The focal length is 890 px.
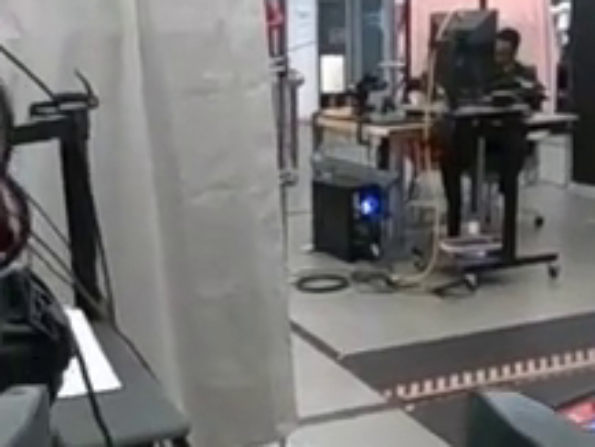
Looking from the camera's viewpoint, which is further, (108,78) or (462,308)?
(462,308)

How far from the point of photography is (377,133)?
5.558 metres

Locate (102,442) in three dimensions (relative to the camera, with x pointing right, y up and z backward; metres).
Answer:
(-0.244, -0.275, -1.077)

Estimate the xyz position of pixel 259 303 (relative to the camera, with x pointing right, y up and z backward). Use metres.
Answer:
(-0.121, -0.238, -2.644)

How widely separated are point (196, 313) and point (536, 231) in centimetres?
379.9

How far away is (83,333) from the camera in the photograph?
4.626ft

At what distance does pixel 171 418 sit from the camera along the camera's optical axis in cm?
116.0

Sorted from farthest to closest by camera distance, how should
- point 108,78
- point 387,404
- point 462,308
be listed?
point 462,308, point 387,404, point 108,78

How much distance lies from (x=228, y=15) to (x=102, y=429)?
1.566 m

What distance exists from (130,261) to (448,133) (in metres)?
3.135

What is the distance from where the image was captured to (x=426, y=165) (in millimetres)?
5552

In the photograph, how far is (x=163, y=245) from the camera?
2465mm

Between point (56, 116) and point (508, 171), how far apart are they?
4216 millimetres

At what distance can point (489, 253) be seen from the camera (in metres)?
5.303

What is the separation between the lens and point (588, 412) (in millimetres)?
2571

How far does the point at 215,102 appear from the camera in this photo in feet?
8.076

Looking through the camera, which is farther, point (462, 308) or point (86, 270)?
point (462, 308)

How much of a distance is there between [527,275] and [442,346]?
1.269 m

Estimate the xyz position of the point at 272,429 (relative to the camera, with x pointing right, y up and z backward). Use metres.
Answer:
(-0.082, -0.642, -2.753)

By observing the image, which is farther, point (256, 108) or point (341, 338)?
point (341, 338)

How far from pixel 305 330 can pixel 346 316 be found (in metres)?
0.325

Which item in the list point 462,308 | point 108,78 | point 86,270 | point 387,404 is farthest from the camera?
point 462,308

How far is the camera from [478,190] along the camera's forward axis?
213.21 inches
